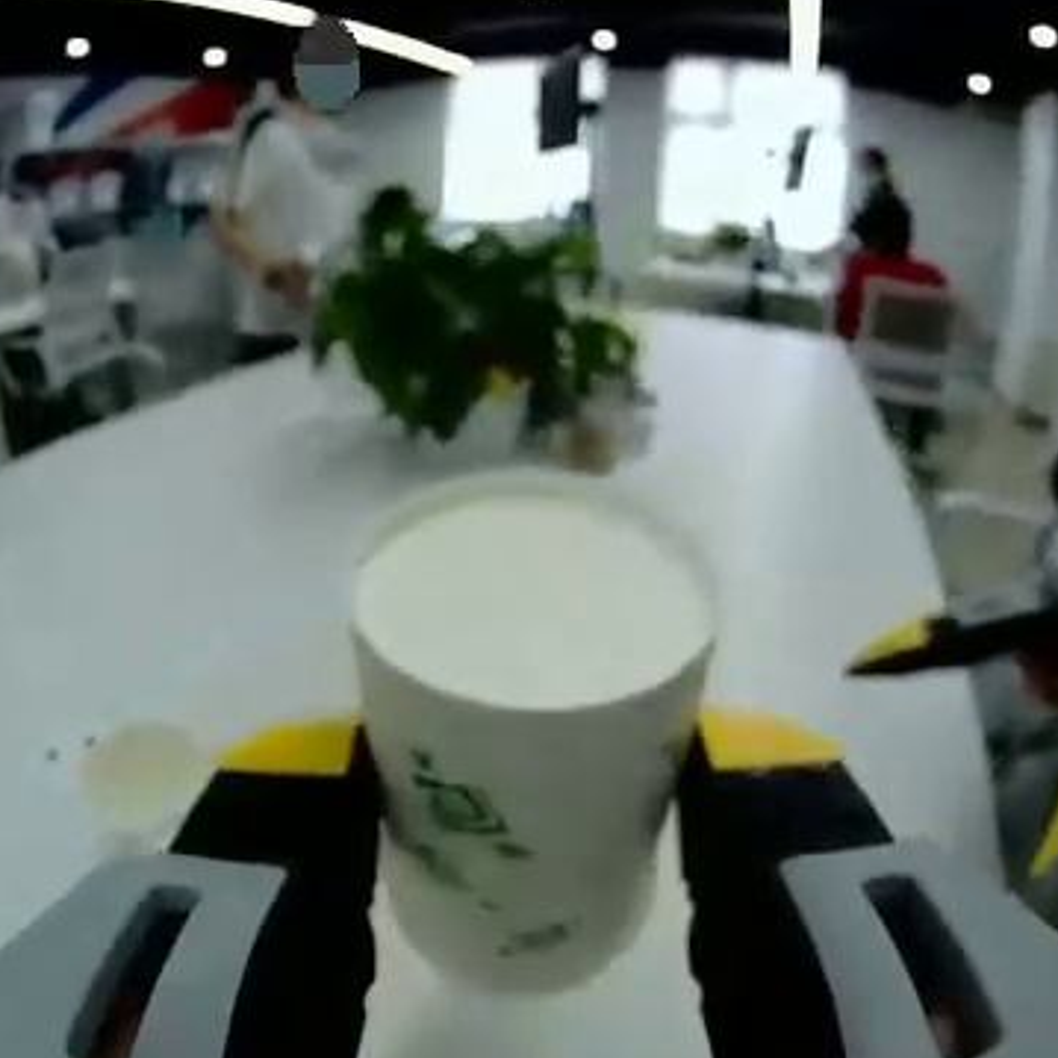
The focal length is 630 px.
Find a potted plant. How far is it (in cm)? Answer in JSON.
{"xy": [470, 322], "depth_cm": 61.9}
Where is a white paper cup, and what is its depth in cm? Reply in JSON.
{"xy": [531, 720], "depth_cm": 6.7}
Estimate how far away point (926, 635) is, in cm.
26.3
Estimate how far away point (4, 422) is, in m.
2.047
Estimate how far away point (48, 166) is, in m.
3.514
